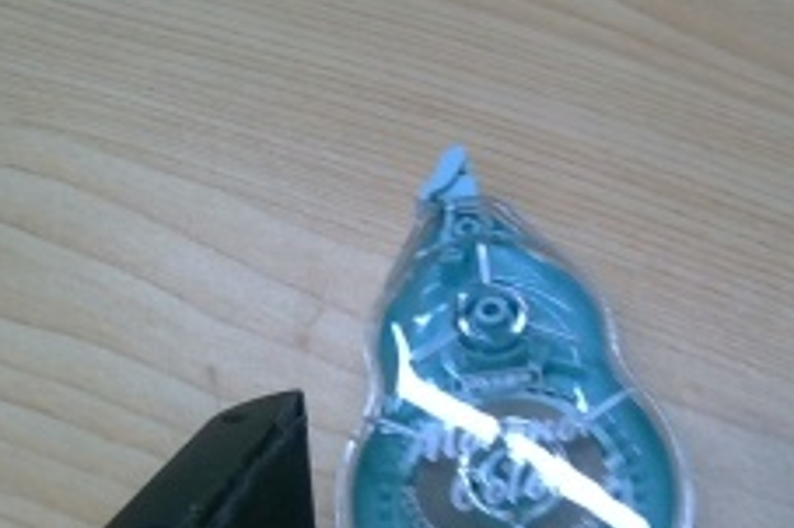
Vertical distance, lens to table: 119 millimeters.
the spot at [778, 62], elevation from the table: 0 millimeters.
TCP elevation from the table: 17 millimeters.
